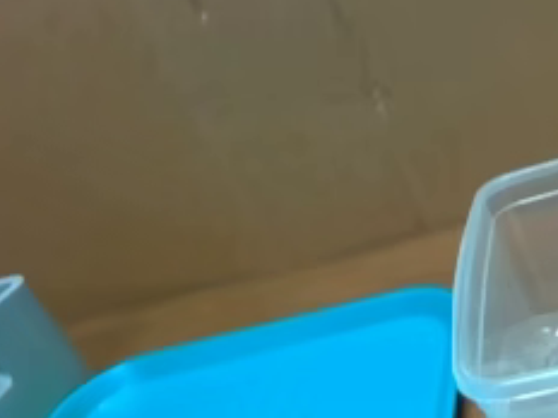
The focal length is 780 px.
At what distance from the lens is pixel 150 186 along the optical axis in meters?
0.711

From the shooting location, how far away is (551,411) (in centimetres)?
24.3

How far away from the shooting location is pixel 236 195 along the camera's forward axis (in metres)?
0.687

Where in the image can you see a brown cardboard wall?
(186, 27)

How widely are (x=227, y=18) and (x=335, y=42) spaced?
8.4 centimetres

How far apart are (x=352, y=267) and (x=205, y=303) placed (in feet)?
0.463

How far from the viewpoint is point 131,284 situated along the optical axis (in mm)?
768

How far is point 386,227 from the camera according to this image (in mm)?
655

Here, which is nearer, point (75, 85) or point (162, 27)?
point (162, 27)

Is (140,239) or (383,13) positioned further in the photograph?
(140,239)

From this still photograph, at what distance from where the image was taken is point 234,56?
0.633 m

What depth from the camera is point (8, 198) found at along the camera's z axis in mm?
769

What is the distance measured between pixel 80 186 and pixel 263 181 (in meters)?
0.167

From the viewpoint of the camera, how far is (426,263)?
23.32 inches

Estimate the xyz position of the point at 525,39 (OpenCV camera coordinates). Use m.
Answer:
(0.179, -0.125, 0.551)

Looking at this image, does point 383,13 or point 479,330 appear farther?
point 383,13

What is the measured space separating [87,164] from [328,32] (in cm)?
25.0

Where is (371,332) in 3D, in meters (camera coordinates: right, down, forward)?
(0.062, 0.083, 0.521)
